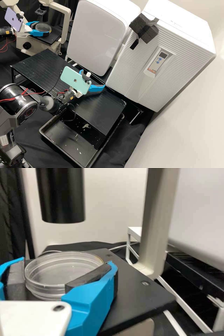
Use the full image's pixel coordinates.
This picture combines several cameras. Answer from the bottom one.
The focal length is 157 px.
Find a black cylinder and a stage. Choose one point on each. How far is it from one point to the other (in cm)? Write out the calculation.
Black cylinder: at (61, 196), depth ≈ 13.5 cm
Stage: at (140, 297), depth ≈ 16.3 cm
Gap in the image plane ≈ 12.0 cm
Depth gap = 16.3 - 13.5 = 2.8 cm
Straight-line distance = √(gap in the image plane² + depth gap²) = √(12.0² + 2.8²) = 12.3 cm
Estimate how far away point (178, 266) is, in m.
0.320
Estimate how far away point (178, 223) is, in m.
0.322
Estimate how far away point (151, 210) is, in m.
0.218
